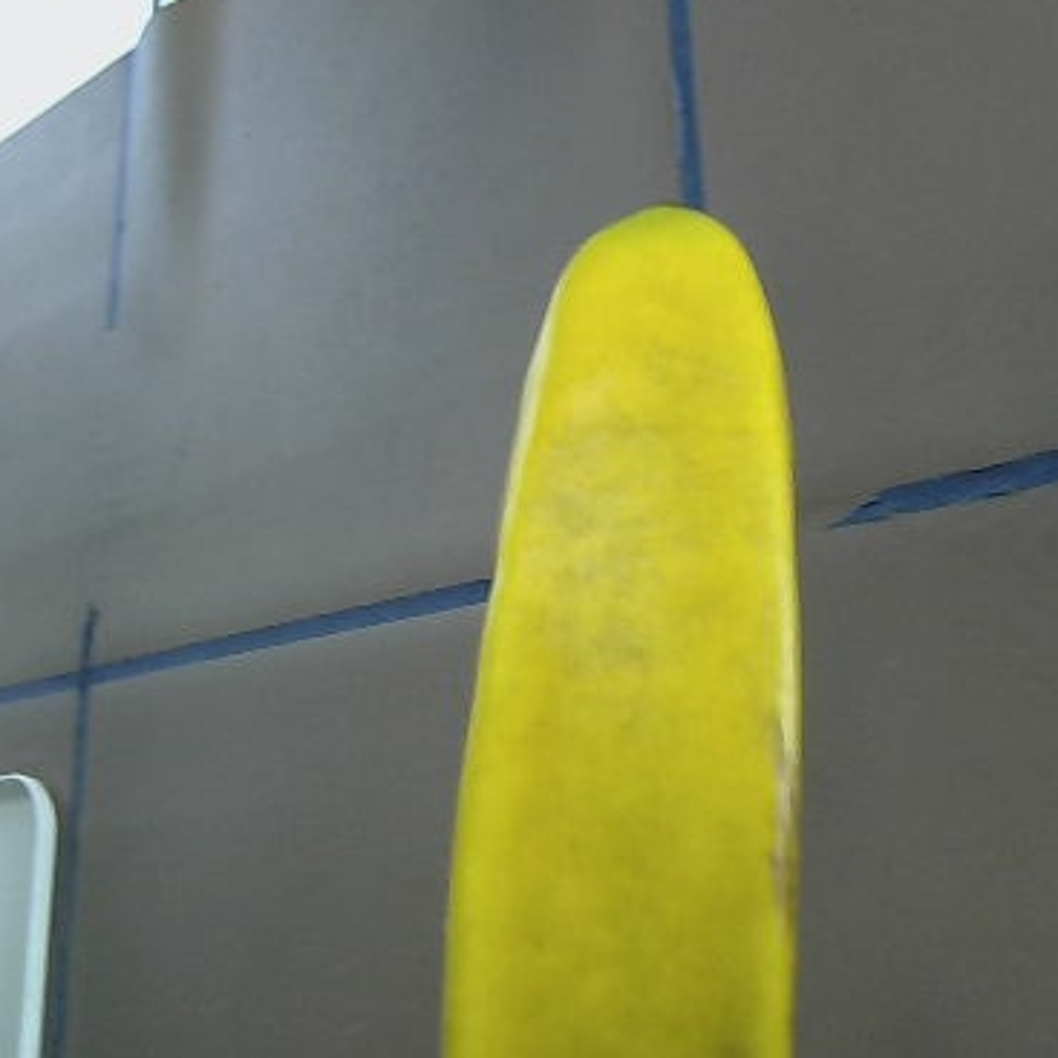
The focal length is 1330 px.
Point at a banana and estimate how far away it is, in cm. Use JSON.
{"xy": [618, 978], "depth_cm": 11.4}
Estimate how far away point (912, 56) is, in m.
0.466
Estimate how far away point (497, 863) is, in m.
0.123
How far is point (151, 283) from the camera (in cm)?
76.5
